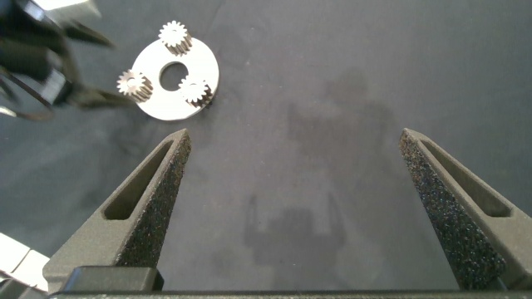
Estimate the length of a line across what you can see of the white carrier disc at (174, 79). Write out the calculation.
Actual span ≈ 10.5 cm
Edges: (150, 81), (218, 76)
Span in pixels = √((218 - 150)² + (81 - 76)²) = 68 px
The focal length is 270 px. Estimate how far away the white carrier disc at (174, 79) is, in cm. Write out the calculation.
Depth = focal length × actual span / span in pixels = 270 × 10.5 / 68 = 41.7 cm
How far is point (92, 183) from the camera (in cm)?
39.7
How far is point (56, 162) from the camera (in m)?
0.409
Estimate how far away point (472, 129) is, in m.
0.365
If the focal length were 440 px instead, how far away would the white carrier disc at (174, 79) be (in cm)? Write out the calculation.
Depth = focal length × actual span / span in pixels = 440 × 10.5 / 68 = 67.9 cm
